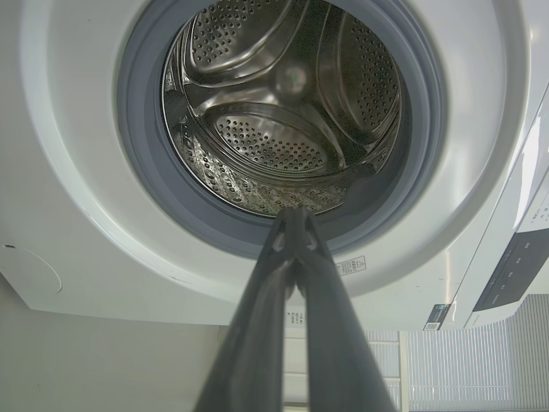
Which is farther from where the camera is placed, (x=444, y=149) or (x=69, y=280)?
(x=69, y=280)

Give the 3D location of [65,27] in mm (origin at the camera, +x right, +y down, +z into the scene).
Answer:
(-193, -165, 262)

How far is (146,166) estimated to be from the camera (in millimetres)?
337

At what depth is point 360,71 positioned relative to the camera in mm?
578

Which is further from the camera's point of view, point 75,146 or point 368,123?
point 368,123

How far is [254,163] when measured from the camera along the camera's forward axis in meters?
0.726

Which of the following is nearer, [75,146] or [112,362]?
[75,146]

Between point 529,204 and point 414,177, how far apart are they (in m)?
0.138

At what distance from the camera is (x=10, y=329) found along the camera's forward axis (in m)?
0.512

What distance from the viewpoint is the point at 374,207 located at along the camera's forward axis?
0.339 meters

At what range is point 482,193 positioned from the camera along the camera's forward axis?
28.6cm

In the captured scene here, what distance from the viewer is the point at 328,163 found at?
0.711 meters

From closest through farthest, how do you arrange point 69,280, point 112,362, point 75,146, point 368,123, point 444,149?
point 444,149, point 75,146, point 69,280, point 368,123, point 112,362

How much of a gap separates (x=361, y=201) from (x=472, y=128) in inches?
6.03

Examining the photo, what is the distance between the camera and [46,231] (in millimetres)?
390

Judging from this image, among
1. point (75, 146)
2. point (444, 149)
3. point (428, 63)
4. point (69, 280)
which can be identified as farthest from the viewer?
point (69, 280)

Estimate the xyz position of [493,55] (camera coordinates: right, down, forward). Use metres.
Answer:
(0.196, -0.135, 0.226)

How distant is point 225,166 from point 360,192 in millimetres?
398

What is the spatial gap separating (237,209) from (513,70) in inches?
14.31

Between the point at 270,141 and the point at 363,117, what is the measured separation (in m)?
0.230

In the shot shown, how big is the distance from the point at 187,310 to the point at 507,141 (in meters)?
0.471

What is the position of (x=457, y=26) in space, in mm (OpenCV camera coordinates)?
(157, -156, 220)

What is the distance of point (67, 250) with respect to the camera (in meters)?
0.407
